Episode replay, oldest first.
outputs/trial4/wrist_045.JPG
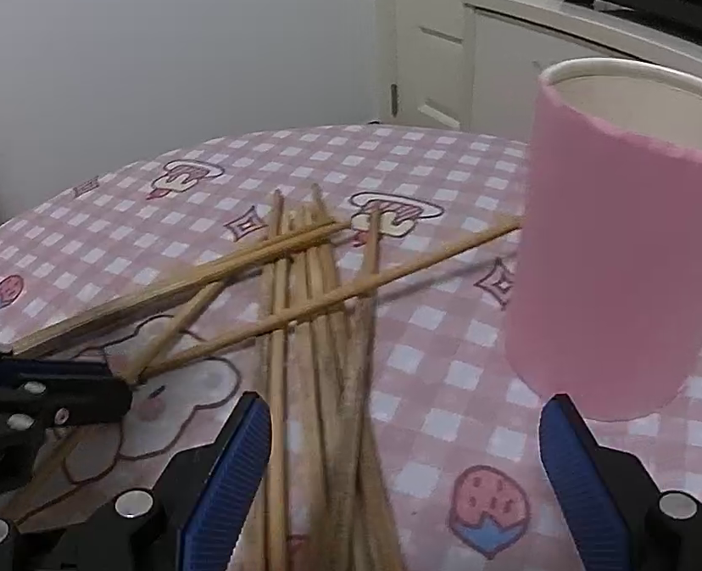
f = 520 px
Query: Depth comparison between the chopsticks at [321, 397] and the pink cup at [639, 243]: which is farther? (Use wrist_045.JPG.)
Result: chopsticks
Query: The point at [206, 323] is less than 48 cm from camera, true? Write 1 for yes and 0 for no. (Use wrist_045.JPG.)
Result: 1
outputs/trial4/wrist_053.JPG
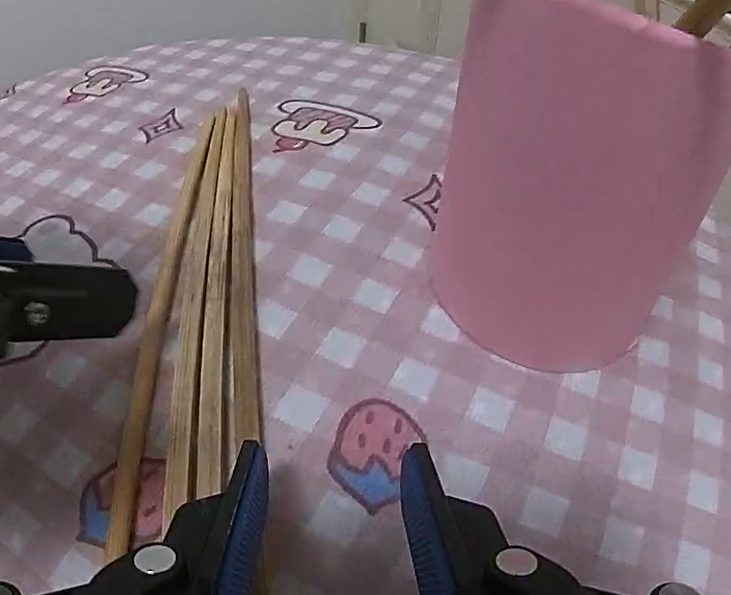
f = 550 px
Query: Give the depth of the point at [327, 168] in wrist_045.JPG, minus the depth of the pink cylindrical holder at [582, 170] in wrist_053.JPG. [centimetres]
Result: 21.9
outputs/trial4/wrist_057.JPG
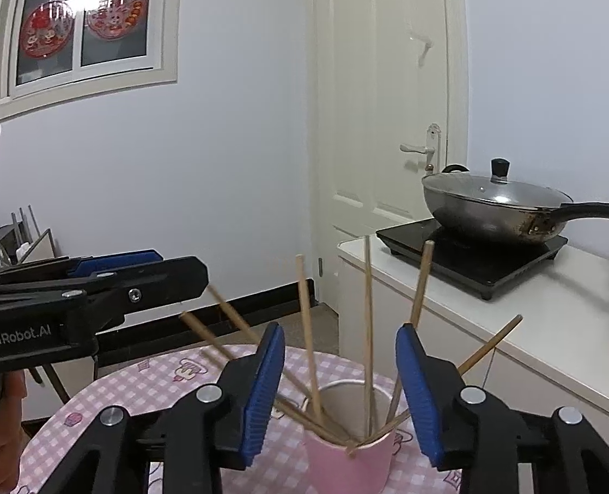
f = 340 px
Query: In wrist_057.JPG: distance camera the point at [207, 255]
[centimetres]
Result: 169.3
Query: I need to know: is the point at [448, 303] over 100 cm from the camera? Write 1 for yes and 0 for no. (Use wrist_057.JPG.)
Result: 0
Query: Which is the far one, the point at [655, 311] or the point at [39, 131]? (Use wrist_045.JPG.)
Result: point at [39, 131]
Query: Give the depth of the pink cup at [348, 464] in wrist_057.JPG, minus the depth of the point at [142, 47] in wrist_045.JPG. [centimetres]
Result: -108.8
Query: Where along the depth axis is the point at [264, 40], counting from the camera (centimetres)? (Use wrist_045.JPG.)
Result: 146.7
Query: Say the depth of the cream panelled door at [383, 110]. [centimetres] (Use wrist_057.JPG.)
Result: 118.3
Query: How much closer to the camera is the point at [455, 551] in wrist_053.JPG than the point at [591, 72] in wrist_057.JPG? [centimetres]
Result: 39.9
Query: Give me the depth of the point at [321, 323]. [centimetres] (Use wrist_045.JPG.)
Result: 21.8
